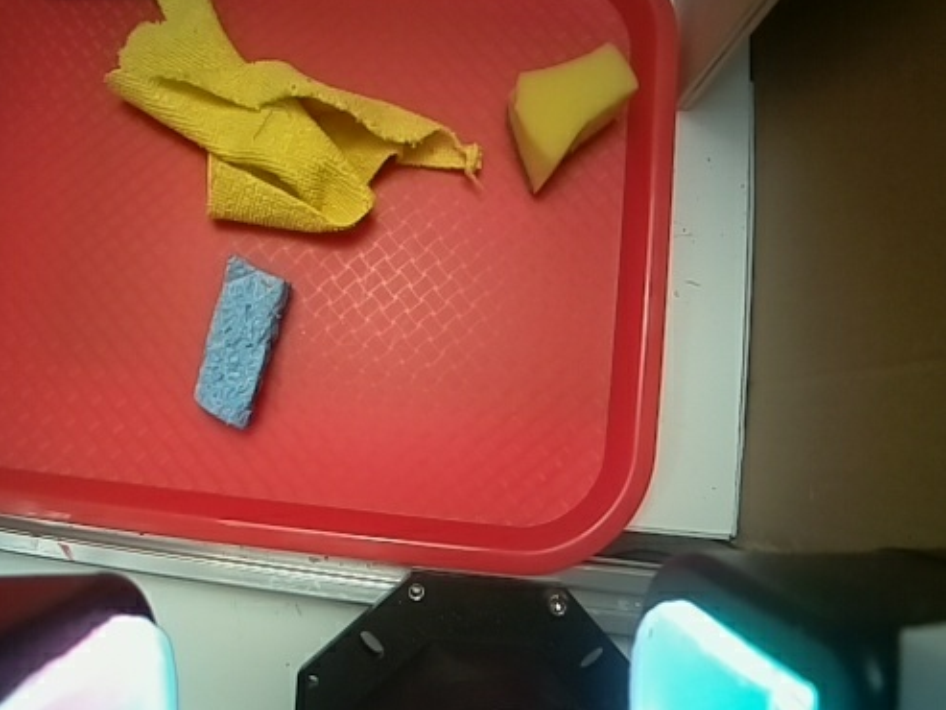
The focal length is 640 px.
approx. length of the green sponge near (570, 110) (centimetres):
6
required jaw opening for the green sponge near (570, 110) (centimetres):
4
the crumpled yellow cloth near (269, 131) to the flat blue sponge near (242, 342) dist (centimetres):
9
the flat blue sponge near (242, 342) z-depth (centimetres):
27
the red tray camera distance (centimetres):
27
